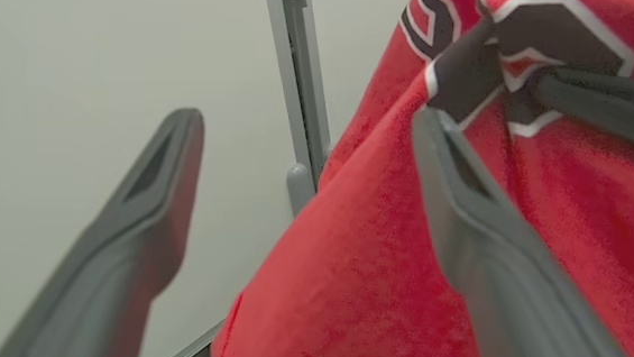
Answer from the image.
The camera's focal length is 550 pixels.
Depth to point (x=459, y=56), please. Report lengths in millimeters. Approx. 123 millimeters.
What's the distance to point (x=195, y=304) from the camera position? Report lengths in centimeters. Approx. 79.3 centimeters.
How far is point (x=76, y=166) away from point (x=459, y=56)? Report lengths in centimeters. Approx. 57.7 centimeters.
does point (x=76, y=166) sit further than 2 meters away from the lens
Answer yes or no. No.
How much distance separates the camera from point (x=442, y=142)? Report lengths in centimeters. Approx. 9.3 centimeters.
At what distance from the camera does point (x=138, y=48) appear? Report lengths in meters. Approx. 0.619 meters.
